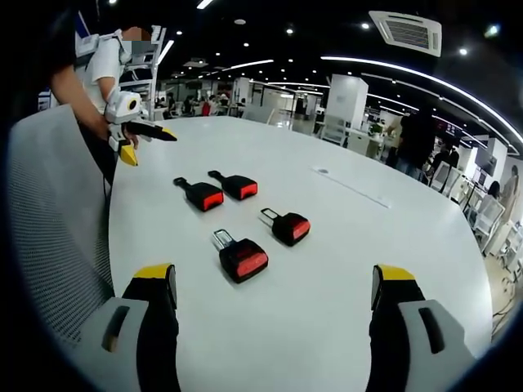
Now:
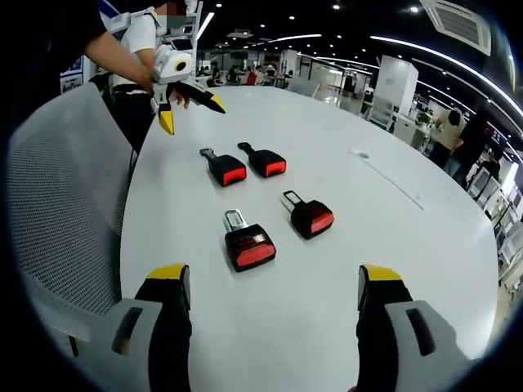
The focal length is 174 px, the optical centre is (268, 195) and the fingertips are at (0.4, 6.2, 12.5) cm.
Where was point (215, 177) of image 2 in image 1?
[194, 204]
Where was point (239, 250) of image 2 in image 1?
[236, 262]
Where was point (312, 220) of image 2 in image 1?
[293, 229]
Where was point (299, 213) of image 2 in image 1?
[279, 225]
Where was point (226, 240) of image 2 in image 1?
[221, 256]
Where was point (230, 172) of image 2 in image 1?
[209, 197]
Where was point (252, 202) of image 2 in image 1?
[234, 222]
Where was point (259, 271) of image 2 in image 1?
[256, 279]
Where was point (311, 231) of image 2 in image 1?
[294, 238]
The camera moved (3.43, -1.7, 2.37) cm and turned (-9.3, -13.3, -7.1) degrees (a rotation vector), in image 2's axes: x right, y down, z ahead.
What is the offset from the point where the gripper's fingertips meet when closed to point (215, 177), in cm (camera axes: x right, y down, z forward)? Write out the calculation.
In image 1: (194, 204)
Lens distortion: too large to triangulate
Depth ≈ 32.1 cm
Right of the camera ≈ -10.2 cm
Down from the camera ≈ -3.5 cm
From the fingertips = (right, down, depth) − fingertips = (-10.2, -3.5, 32.1) − (0.4, 6.2, 12.5) = (-10.6, -9.7, 19.6) cm
If I closed now, would that point be between the fingertips? no
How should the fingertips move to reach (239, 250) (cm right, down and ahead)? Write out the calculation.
In image 1: (236, 262)
Lens distortion: small
With the camera's turn undone = (236, 262) rotated by (9.3, 13.3, 7.1) degrees = (271, 229)
Shift in x = 271 − 239 = 32 px
Pixels from centre = 271 − 268 = 3 px
Depth = (focal length × move right − pixels from centre × move ahead) ÷ shift = (174 × 3.43 − 3 × 2.37) ÷ 32 = (596.82 − 7.11) ÷ 32 = 589.71 ÷ 32 = 18.4 cm
Right of the camera ≈ -3.3 cm
Down from the camera ≈ 6.0 cm
From the fingertips = (right, down, depth) − fingertips = (-3.3, 6.0, 18.4) − (0.4, 6.2, 12.5) = (-3.7, -0.2, 5.9) cm
If I closed now, would that point be between the fingertips? no
